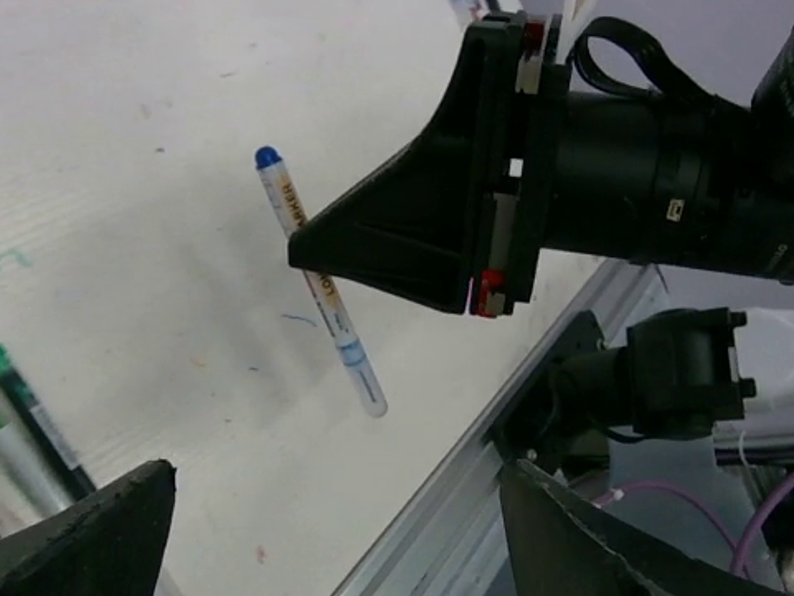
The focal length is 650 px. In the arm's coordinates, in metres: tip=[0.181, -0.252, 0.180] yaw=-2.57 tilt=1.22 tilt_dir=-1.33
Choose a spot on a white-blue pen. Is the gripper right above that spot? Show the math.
White-blue pen: pixel (278, 185)
Spot straight below the gripper: (85, 497)
Offset right in the picture ~ 0.033 m
Offset up in the picture ~ 0.123 m
Picture right, in the arm's axes = (cos(yaw), sin(yaw)) = (cos(-2.57), sin(-2.57)) = (-0.841, -0.541)
Picture up, in the arm's axes = (-sin(yaw), cos(yaw)) = (0.541, -0.841)
Move = offset right * picture right + offset up * picture up = 0.033 * (-0.841, -0.541) + 0.123 * (0.541, -0.841) = (0.039, -0.121) m
New position = tip + move = (0.181, -0.252) + (0.039, -0.121) = (0.220, -0.373) m
Length of the move = sqrt(0.039**2 + (-0.121)**2) = 0.127 m
Lined up (within 0.02 m)? 0.127 >= 0.02, so no
